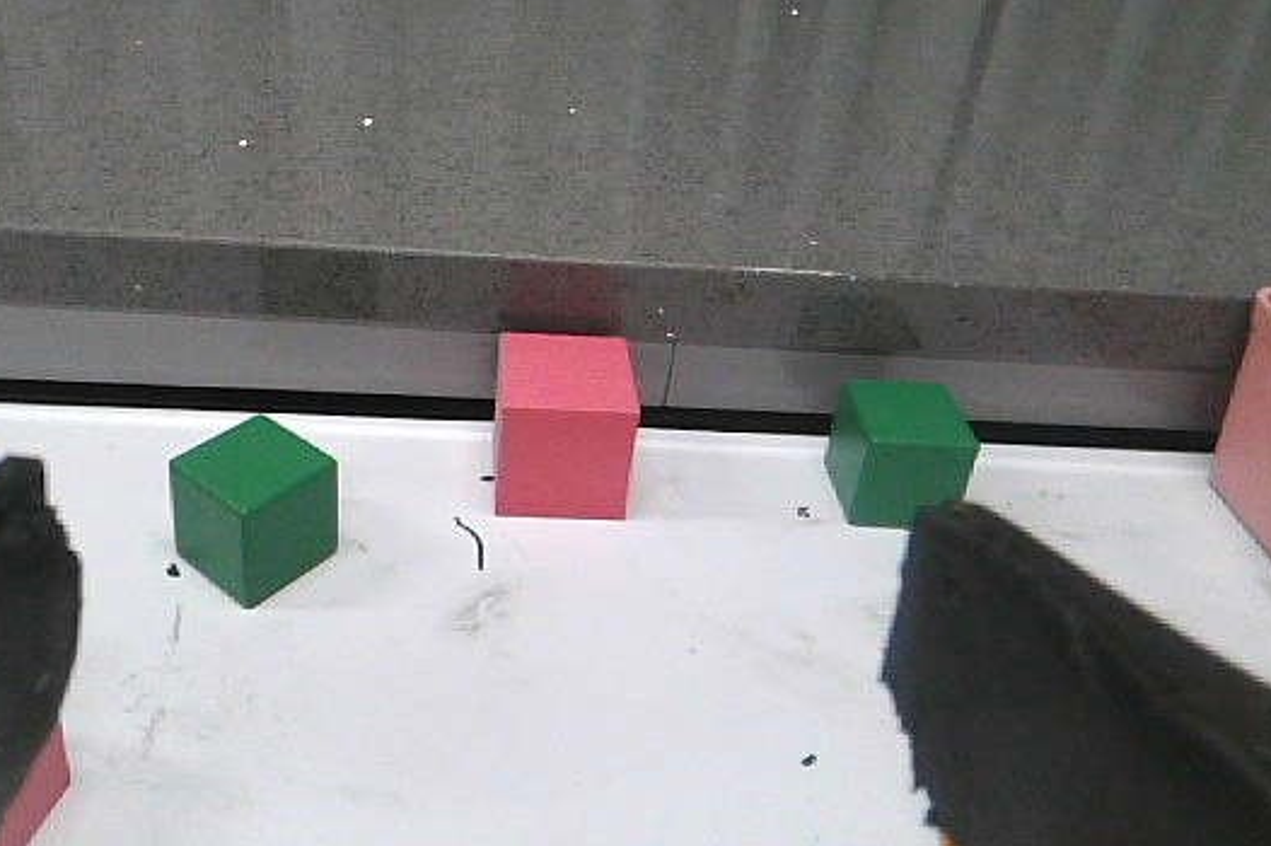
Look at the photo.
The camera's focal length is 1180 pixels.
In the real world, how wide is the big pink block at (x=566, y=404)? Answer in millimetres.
60
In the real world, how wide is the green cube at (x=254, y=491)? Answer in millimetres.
72
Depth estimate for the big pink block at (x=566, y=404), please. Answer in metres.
0.502
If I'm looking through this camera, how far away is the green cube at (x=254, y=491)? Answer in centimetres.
45.7
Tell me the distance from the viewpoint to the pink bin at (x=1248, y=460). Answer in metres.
0.551
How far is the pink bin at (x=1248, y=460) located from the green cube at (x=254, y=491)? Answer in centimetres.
44.8
